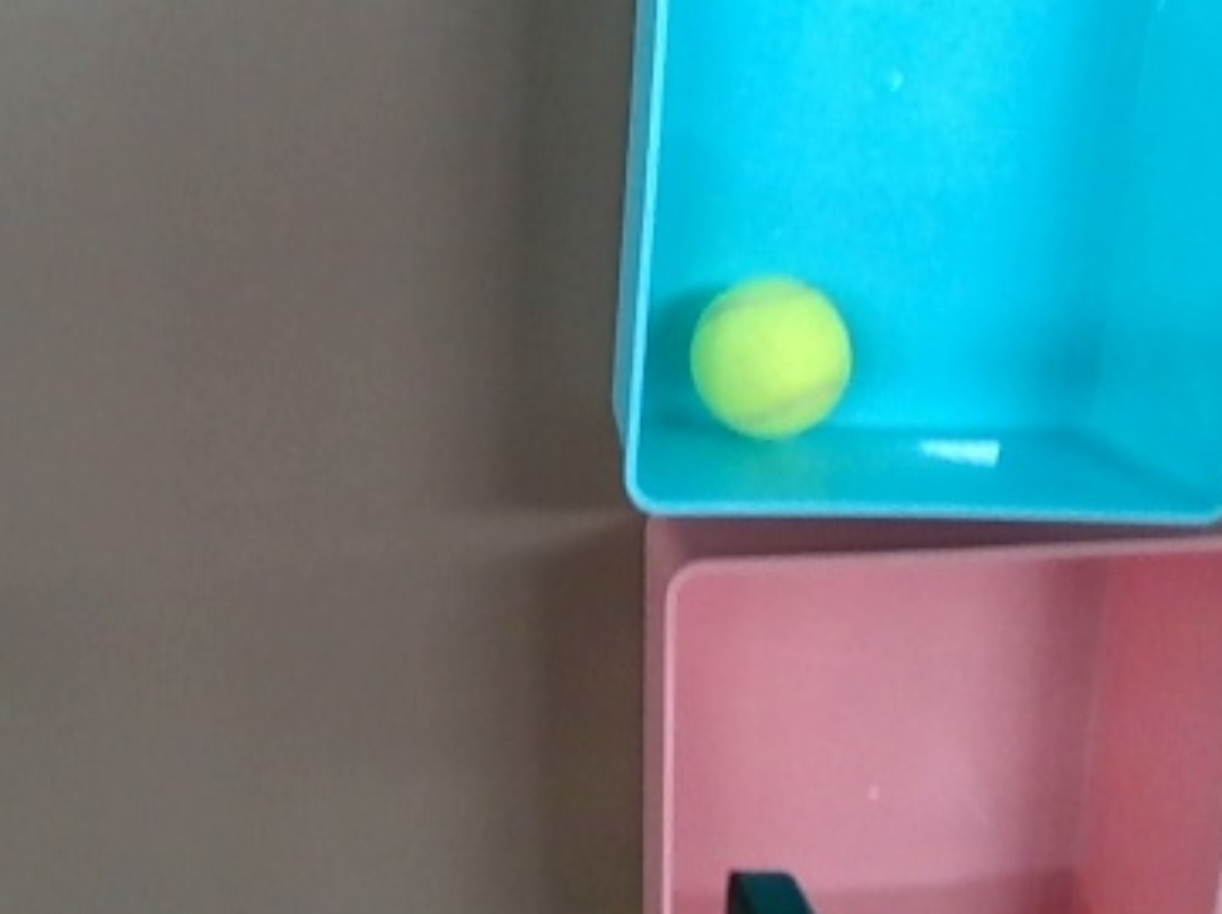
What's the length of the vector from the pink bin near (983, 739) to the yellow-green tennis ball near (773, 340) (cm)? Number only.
23.9
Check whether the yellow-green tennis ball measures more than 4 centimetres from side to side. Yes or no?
yes
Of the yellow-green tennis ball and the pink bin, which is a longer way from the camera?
pink bin
